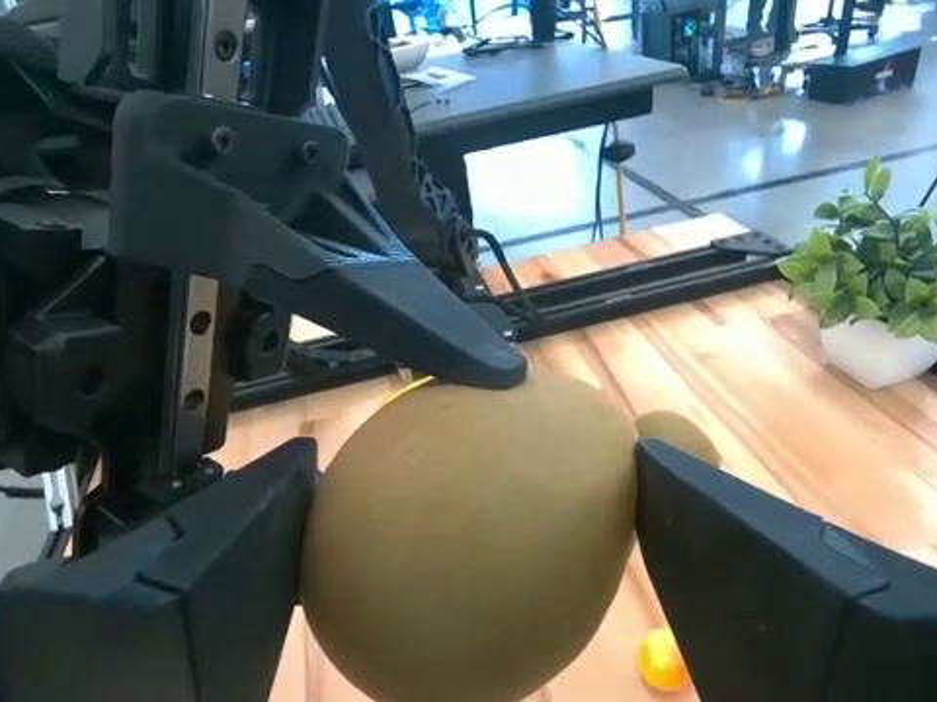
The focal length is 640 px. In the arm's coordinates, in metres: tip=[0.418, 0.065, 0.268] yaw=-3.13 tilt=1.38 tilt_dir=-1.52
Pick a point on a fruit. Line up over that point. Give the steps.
Fruit: at (469, 531)
Spot straight below the gripper: (486, 462)
Offset right in the picture ≈ -0.003 m
Offset up in the picture ≈ -0.021 m
Picture right, in the arm's axes = (cos(yaw), sin(yaw)) = (cos(-3.13), sin(-3.13)) = (-1.000, -0.012)
Picture up, in the arm's axes = (-sin(yaw), cos(yaw)) = (0.012, -1.000)
Move = offset right * picture right + offset up * picture up = -0.003 * (-1.000, -0.012) + (-0.021) * (0.012, -1.000) = (0.003, 0.021) m
Target = tip + move = (0.418, 0.065) + (0.003, 0.021) = (0.421, 0.086) m
Length of the move = sqrt(0.003^2 + 0.021^2) = 0.021 m
Lined up to begin with (within 0.02 m)? 0.021 >= 0.02, so no
